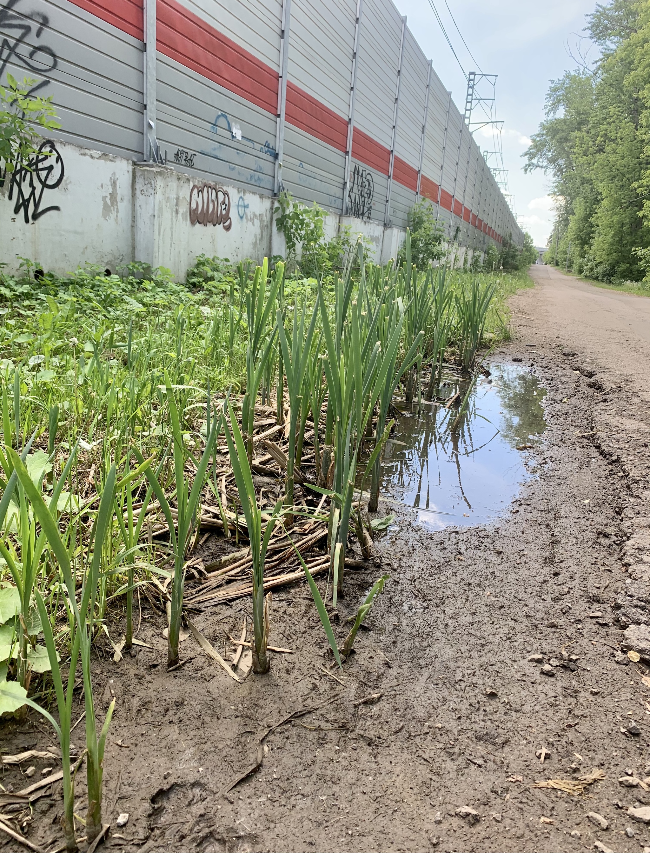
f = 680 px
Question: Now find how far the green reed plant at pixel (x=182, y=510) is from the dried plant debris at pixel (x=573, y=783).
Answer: about 0.97m

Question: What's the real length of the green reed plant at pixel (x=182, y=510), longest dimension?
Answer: about 0.62m

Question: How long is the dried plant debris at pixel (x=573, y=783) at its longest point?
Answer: about 0.15m

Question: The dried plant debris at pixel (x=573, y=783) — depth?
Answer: about 1.36m

